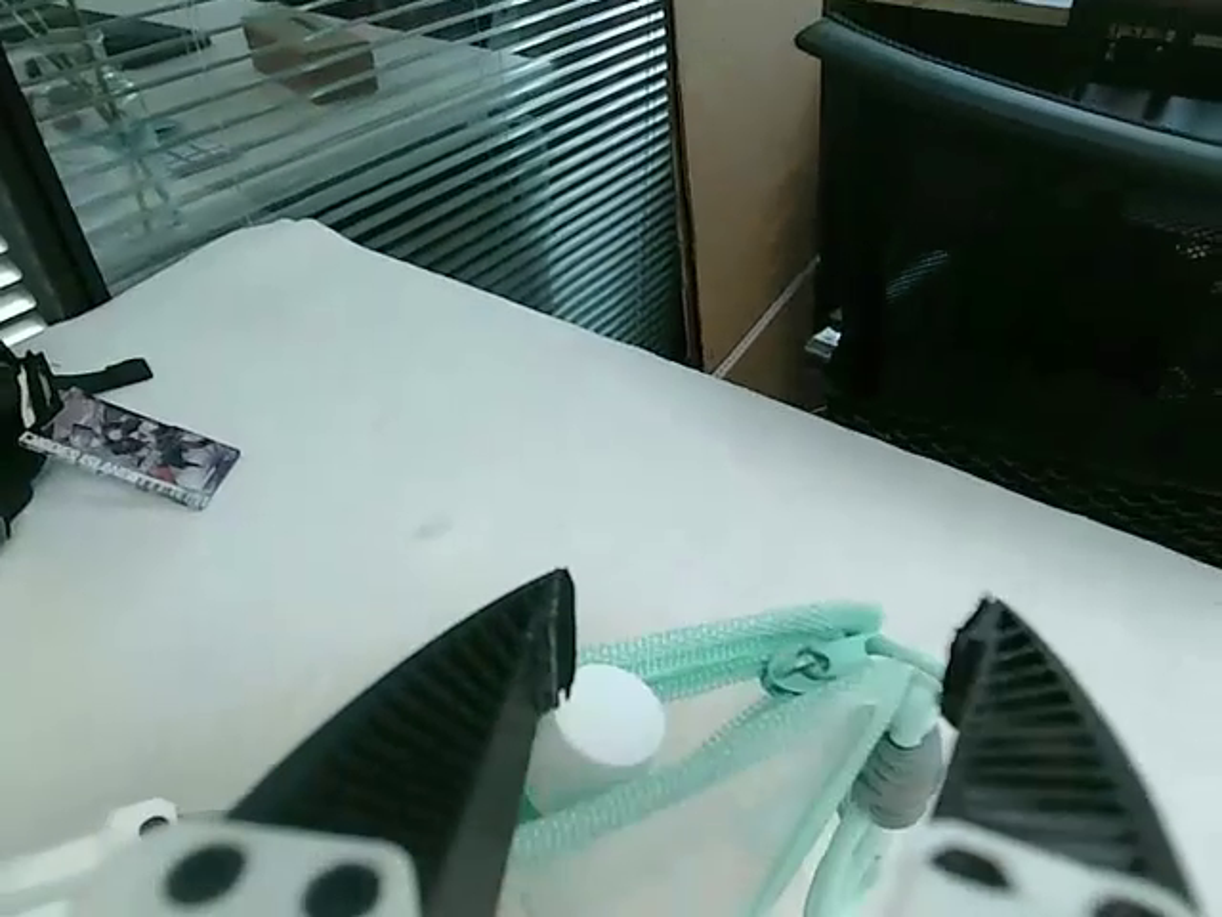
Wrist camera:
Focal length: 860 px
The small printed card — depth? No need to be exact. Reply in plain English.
Estimated at 0.49 m.
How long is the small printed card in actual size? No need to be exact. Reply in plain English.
About 0.10 m, I think.
